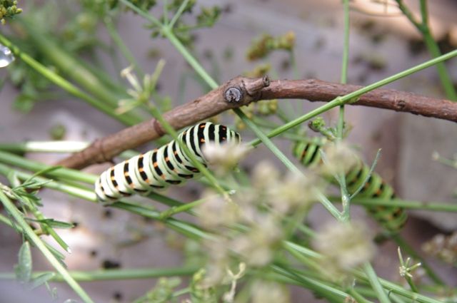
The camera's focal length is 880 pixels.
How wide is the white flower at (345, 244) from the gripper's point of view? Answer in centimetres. Around 1.3 cm, I'd say.
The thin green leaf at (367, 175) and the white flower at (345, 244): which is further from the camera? The thin green leaf, by depth.
